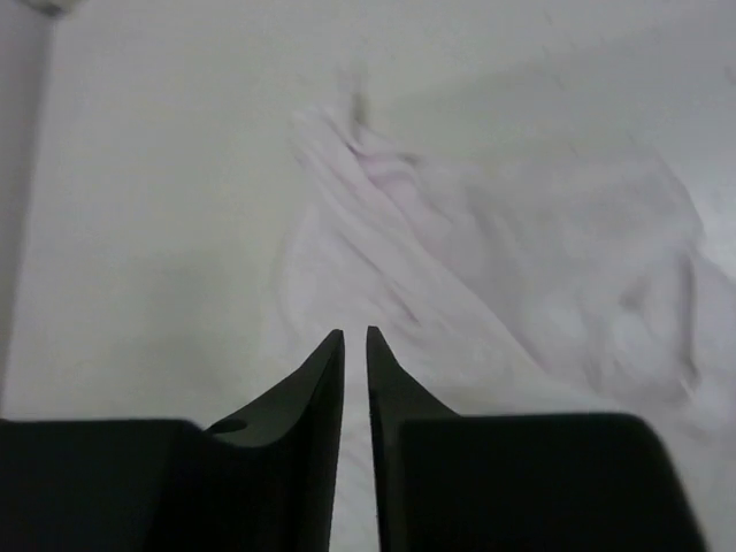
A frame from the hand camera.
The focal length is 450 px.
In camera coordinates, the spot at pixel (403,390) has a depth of 9 centimetres.
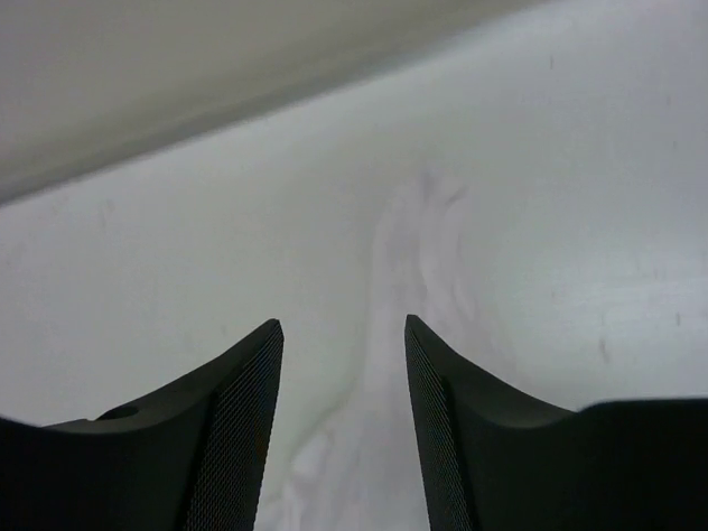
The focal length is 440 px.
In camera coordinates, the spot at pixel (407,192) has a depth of 35 centimetres.
